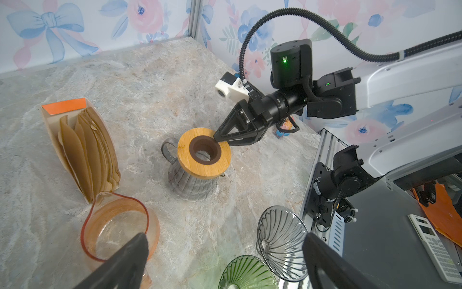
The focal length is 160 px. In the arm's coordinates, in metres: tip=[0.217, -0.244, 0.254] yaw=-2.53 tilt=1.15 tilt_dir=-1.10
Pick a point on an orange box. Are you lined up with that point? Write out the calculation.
Orange box: at (85, 150)
Going straight down, the gripper lands at: (182, 269)
Gap right in the image ≈ -0.180 m
Gap up in the image ≈ 0.137 m
Image right, in the arm's axes = (cos(yaw), sin(yaw)) = (cos(-2.53), sin(-2.53)) = (-0.819, -0.574)
Image up, in the arm's axes = (-sin(yaw), cos(yaw)) = (0.574, -0.819)
Move = gap right × image right + gap up × image up = -0.180 × (-0.819, -0.574) + 0.137 × (0.574, -0.819) = (0.226, -0.009) m
Goal = tip + move = (0.217, -0.244) + (0.226, -0.009) = (0.443, -0.253) m
Length of the move = √(0.226² + (-0.009)²) = 0.226 m
Lined up (within 0.02 m)? 0.226 ≥ 0.02, so no
